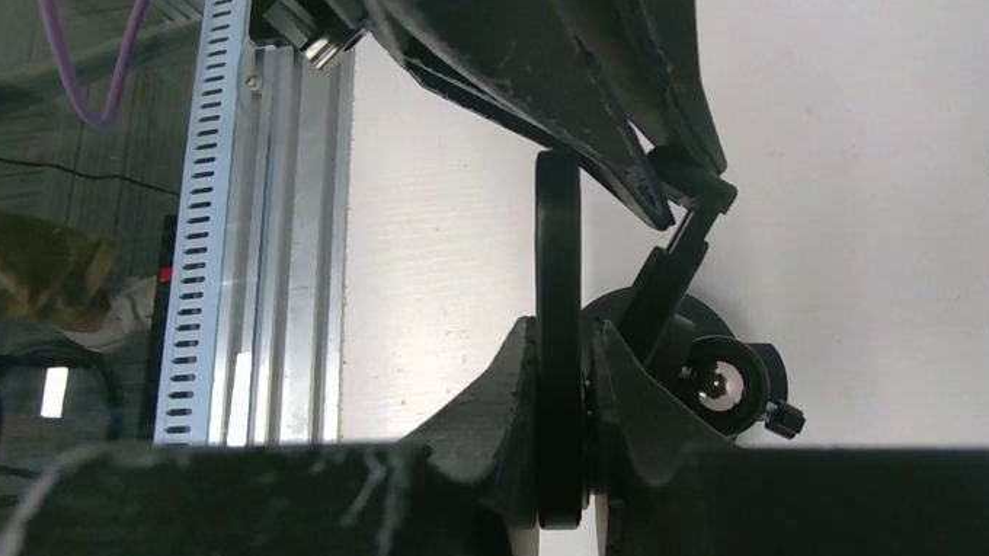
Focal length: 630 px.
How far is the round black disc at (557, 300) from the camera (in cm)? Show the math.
Actual size ~ 6.6 cm
Edge pixels: (554, 151), (563, 527)
Apparent size = sqrt((563 - 554)**2 + (527 - 151)**2) = 376 px
Depth = focal length * actual size / apparent size = 630 * 6.6 / 376 = 11.1 cm
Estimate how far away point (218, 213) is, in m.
0.434
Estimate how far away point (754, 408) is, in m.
0.167
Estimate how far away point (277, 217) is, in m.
0.429
